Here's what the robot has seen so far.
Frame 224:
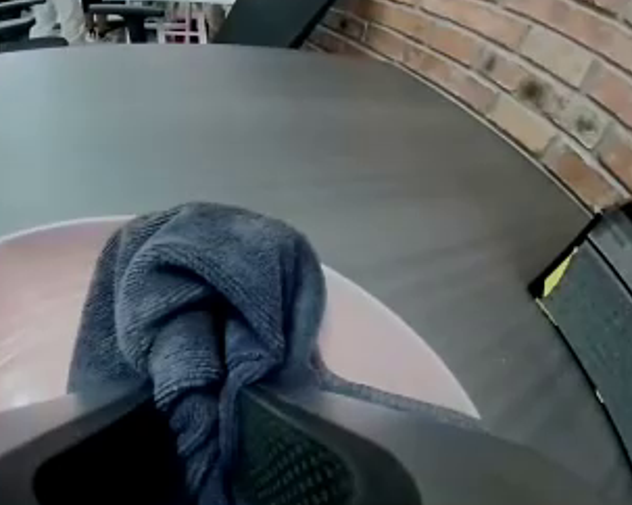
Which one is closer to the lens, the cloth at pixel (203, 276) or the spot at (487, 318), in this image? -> The cloth at pixel (203, 276).
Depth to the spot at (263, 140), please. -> 263 mm.
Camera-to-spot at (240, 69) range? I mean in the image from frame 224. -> 379 mm.
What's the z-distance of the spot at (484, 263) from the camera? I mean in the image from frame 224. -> 247 mm.
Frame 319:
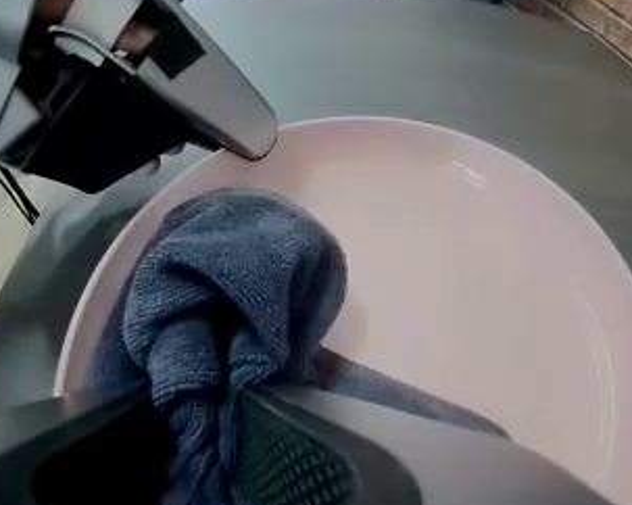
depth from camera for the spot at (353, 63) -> 279 mm.
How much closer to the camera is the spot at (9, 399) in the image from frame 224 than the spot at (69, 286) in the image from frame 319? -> 55 mm.
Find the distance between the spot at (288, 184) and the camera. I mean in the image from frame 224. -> 231 mm.
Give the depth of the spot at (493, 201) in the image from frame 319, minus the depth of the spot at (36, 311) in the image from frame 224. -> 86 mm.
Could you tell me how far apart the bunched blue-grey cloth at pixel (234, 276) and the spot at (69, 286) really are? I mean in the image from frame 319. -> 107 mm.
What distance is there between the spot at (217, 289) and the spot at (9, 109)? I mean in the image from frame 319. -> 102 mm.
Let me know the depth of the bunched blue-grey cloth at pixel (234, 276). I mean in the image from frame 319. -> 95 mm.
